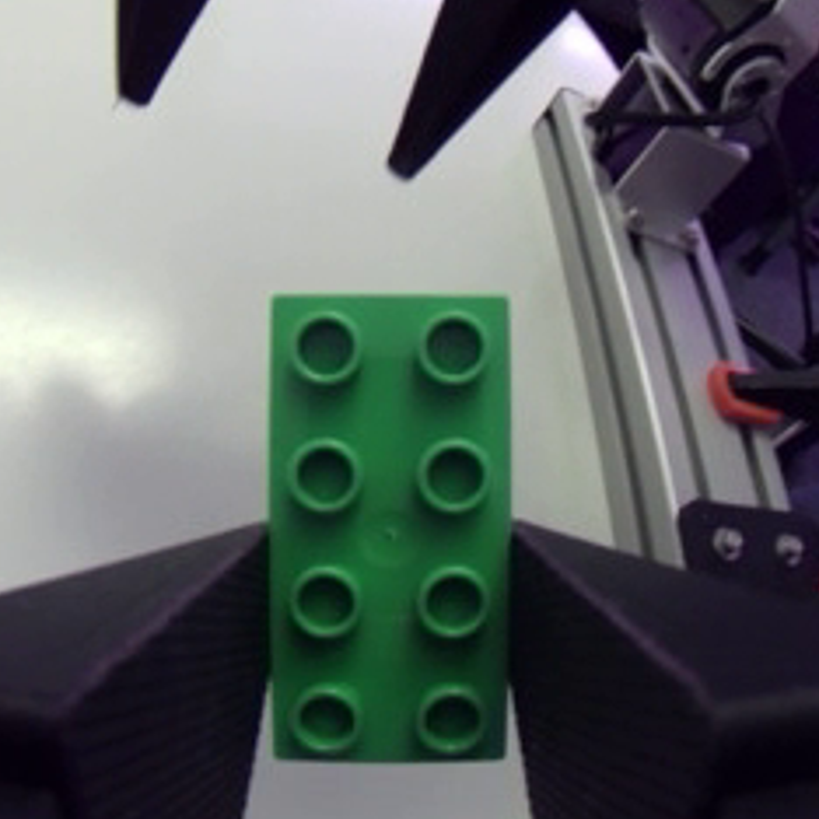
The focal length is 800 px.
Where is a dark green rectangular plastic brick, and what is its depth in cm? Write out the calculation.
Pixel: (393, 376)
Edge pixels: (271, 530), (509, 530)
Span in pixels = 509 − 271 = 238 px
True span ≈ 3.1 cm
Distance = focal length × true span / span in pixels = 800 × 3.1 / 238 = 10.4 cm
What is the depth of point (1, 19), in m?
0.363
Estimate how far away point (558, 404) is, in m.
0.357
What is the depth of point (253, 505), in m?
0.271
